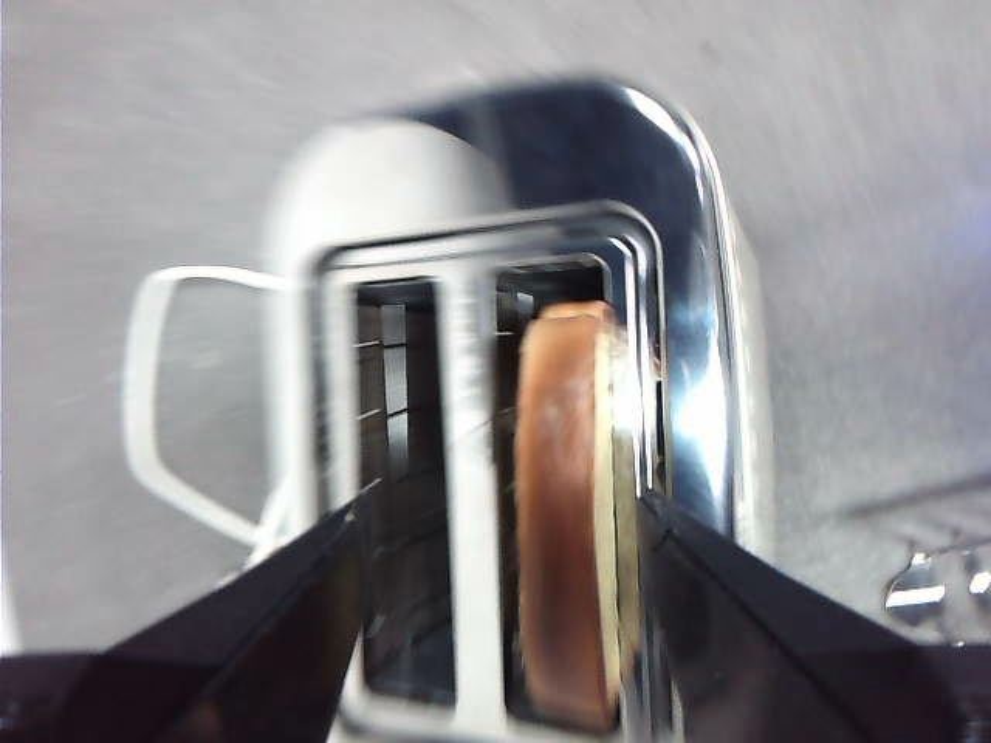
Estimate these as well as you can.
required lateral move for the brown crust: Right.
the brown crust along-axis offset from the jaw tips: 5 cm.
